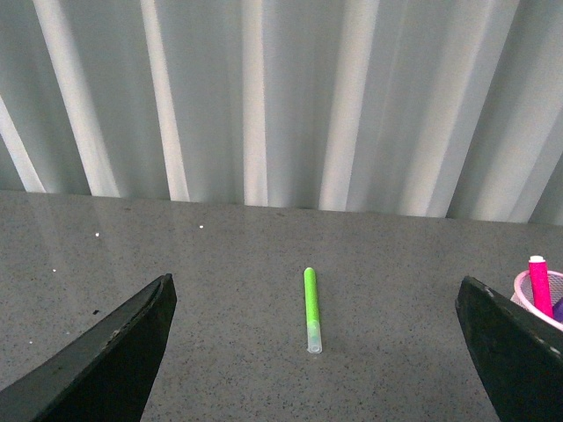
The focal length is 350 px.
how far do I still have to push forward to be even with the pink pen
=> 0.213 meters
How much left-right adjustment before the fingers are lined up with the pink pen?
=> right 0.260 meters
